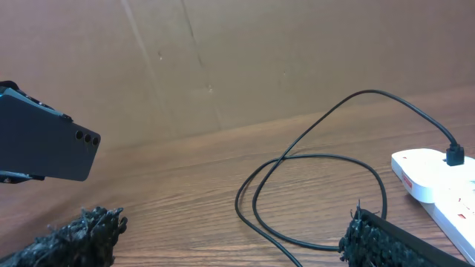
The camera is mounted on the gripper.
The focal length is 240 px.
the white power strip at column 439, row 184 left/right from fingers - 21.9 cm right
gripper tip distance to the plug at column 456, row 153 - 28.6 cm
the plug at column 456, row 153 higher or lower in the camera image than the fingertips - higher
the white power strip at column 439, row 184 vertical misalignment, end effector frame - 8.6 cm down
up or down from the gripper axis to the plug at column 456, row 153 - down
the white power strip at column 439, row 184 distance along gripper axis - 14.0 cm
